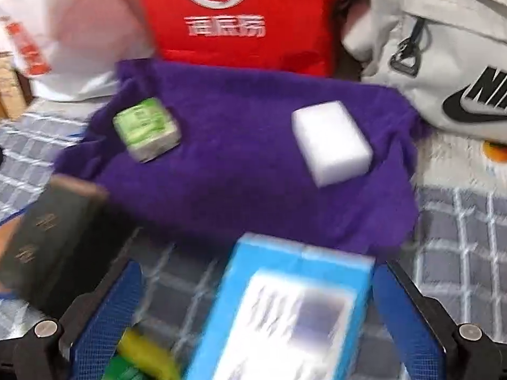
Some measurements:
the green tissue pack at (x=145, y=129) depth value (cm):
33.8
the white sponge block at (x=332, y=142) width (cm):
6.0
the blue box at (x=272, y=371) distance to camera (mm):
158
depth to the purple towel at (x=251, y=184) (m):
0.308
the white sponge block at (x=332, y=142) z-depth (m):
0.293
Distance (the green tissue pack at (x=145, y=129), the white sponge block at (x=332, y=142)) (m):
0.195
